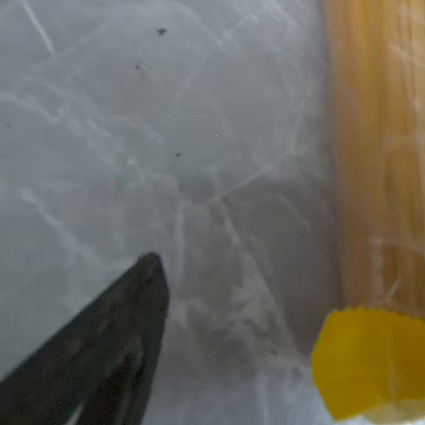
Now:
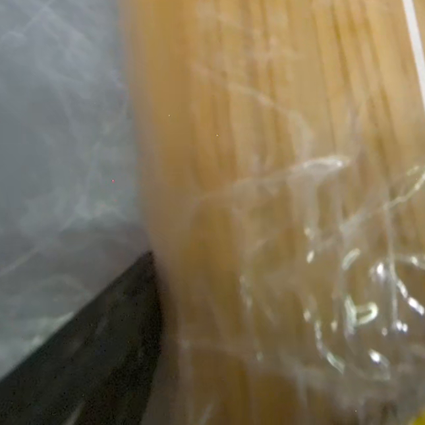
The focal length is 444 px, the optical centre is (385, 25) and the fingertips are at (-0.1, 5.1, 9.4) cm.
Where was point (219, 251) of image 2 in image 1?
[406, 179]
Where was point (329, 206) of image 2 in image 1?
out of view
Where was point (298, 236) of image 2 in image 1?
out of view
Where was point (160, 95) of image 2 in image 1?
[365, 66]
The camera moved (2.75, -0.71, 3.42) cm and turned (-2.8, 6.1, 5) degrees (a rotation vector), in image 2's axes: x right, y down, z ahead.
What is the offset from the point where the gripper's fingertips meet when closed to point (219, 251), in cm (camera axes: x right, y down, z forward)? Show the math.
In image 1: (406, 179)
Lens distortion: small
With the camera's turn undone = (406, 179) rotated by (2.8, -6.1, -5) degrees = (371, 155)
Disparity in x = 371 − 219 = 152 px
Pixels from centre = 371 − 385 = -14 px
Depth = (focal length × move right − pixels from centre × move ahead) / disparity = (444 × 2.75 − (-14) × 3.42) / 152 = (1221 − (-47.88)) / 152 = 1268.88 / 152 = 8.3 cm
Right of the camera ≈ -3.1 cm
Down from the camera ≈ 4.0 cm
From the fingertips = (right, down, depth) − fingertips = (-3.1, 4.0, 8.3) − (-0.1, 5.1, 9.4) = (-3.0, -1.1, -1.1) cm
If I closed now, would that point be between the fingertips? maybe
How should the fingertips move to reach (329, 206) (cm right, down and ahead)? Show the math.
In image 1: out of view, so can't triangulate
Depth ≈ 7.9 cm
Right of the camera ≈ -1.0 cm
Down from the camera ≈ 3.0 cm
From the fingertips = (right, down, depth) − fingertips = (-1.0, 3.0, 7.9) − (-0.1, 5.1, 9.4) = (-0.9, -2.1, -1.5) cm
If I closed now, would that point be between the fingertips? no
